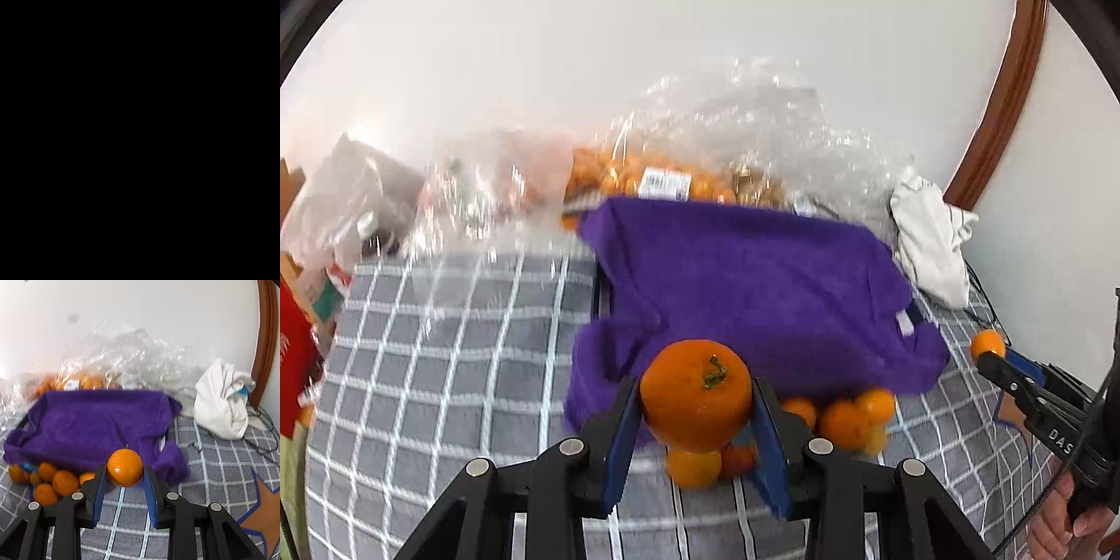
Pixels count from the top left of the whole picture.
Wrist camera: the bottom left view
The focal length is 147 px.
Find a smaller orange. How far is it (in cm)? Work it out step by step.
Position in the image: (125, 468)
Opposite edges: (106, 467), (143, 468)
Span in the image = sqrt((143 - 106)^2 + (468 - 467)^2) = 37 px
Actual span ≈ 2.9 cm
Distance = focal length * actual span / span in the image = 147 * 2.9 / 37 = 11.5 cm
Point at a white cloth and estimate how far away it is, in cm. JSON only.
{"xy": [223, 402], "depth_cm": 22.7}
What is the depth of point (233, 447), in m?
0.24
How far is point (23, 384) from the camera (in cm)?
38.3
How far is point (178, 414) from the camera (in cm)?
31.7
